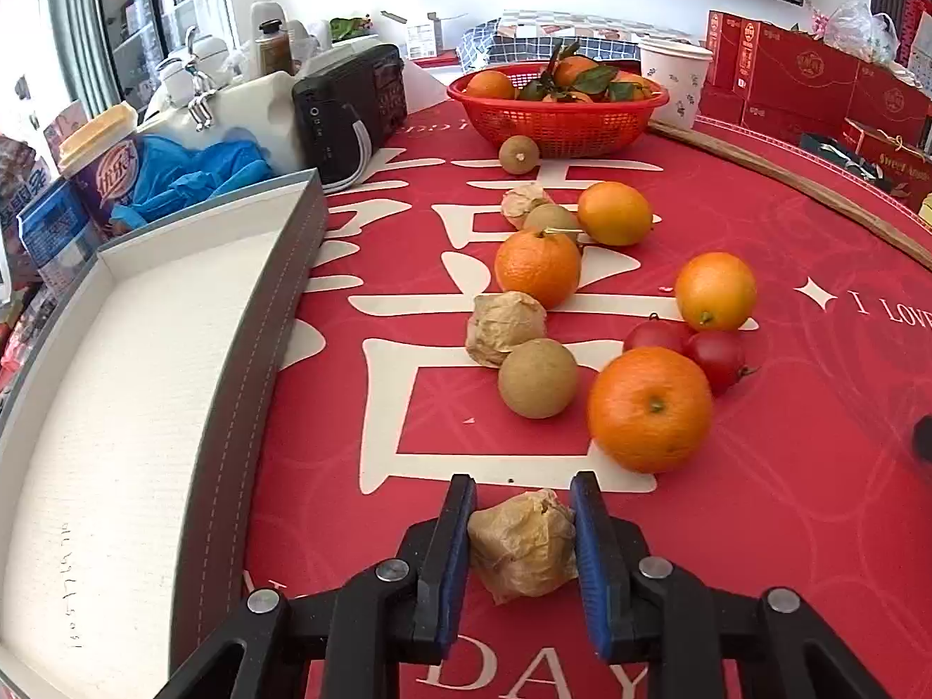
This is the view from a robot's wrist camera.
Is the round brown fruit @ x=537, y=378 too wide for the jaws at an opening of 5 centimeters?
=> no
To reach the lone brown fruit @ x=518, y=155, which vertical direction in the picture must the round brown fruit @ x=537, y=378 travel?
=> up
Vertically in the image, from the round brown fruit @ x=537, y=378 to the papery brown husk fruit @ x=522, y=545: up or down?
=> down
From the camera's point of view, does the lone brown fruit @ x=518, y=155 need to move closer or farther to get to the papery brown husk fruit @ x=522, y=545?
=> closer
is the lone brown fruit @ x=518, y=155 closer to the camera than the round brown fruit @ x=537, y=378 or farther? one word please
=> farther
